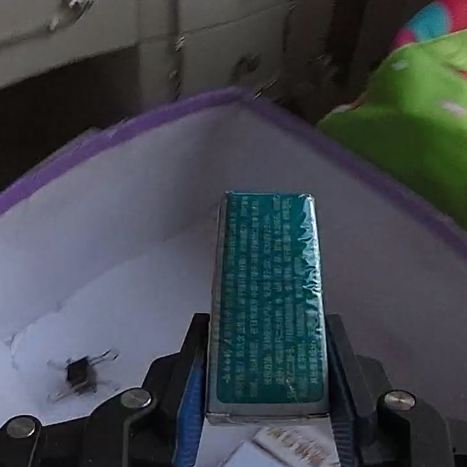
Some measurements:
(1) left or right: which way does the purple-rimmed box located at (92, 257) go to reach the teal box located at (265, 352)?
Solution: right
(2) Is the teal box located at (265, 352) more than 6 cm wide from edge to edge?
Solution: no
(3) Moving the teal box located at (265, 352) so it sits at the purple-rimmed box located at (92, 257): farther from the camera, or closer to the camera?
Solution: farther
